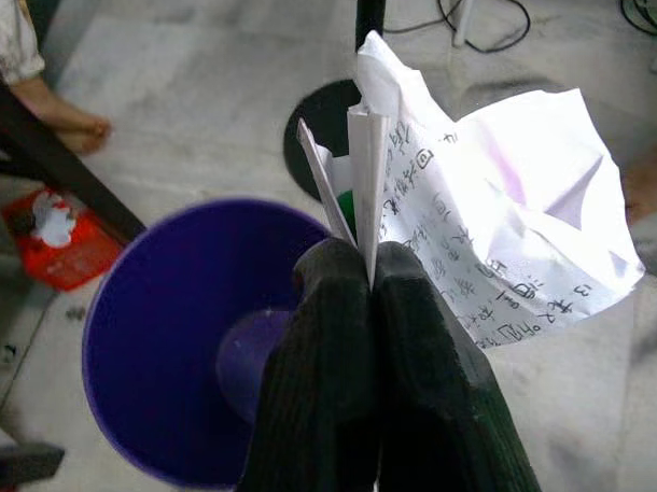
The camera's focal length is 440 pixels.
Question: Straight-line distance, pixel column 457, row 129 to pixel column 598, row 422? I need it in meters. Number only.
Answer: 0.719

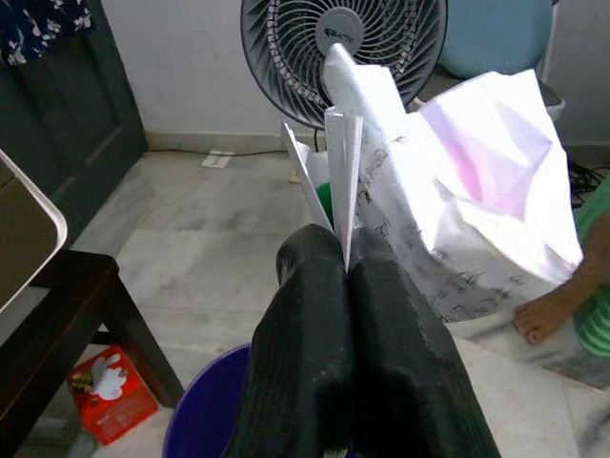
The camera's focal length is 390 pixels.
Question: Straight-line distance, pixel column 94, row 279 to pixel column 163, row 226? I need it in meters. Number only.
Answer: 0.709

